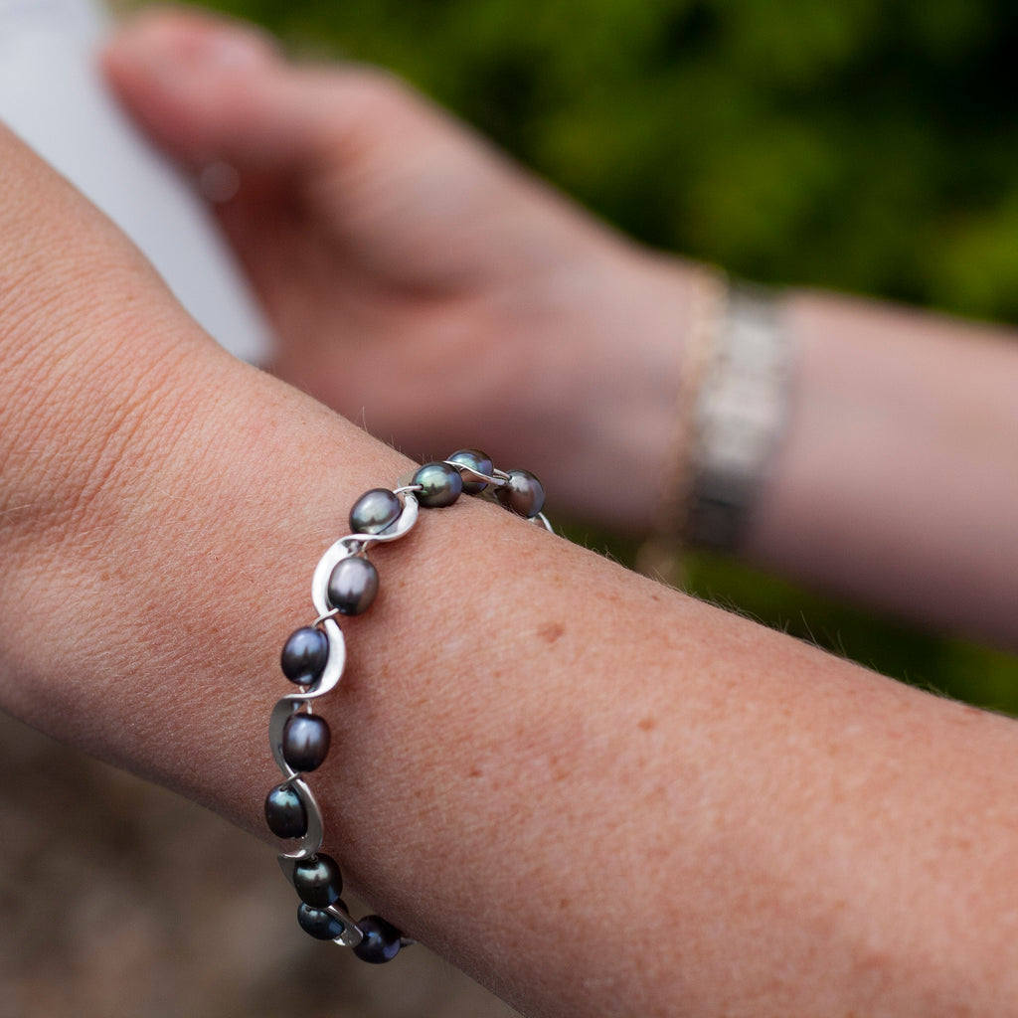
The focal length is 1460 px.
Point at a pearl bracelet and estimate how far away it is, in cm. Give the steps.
Pixel: (326, 669)
Edge pixels: (301, 926), (424, 465)
Span in the image = sqrt((424 - 301)^2 + (926 - 465)^2) = 477 px
Real span ≈ 6.0 cm
Distance from the camera = focal length * real span / span in the image = 1460 * 6.0 / 477 = 18.4 cm
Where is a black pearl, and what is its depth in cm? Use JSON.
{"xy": [304, 655], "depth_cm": 17.9}
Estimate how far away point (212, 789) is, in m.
0.20
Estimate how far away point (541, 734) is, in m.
0.18
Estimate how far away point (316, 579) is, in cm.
18.3
